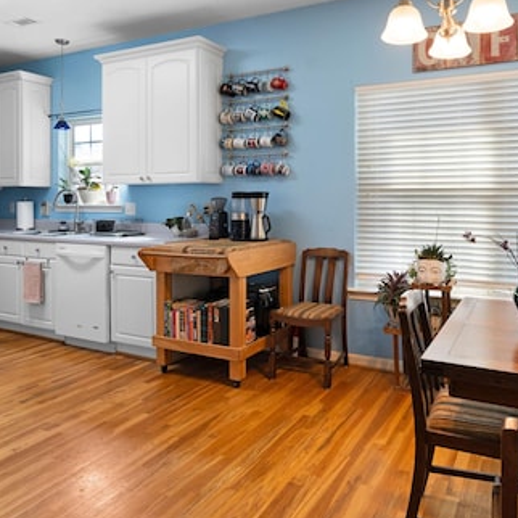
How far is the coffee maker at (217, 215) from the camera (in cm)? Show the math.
Endpoints: (217, 196), (219, 239)
Physical span ≈ 33.1 cm
Span in the image = √((219 - 217)² + (239 - 196)²) = 43 px
Focal length ≈ 470 px
Distance from the camera = focal length × physical span / span in the image = 470 × 33.1 / 43 = 361.8 cm
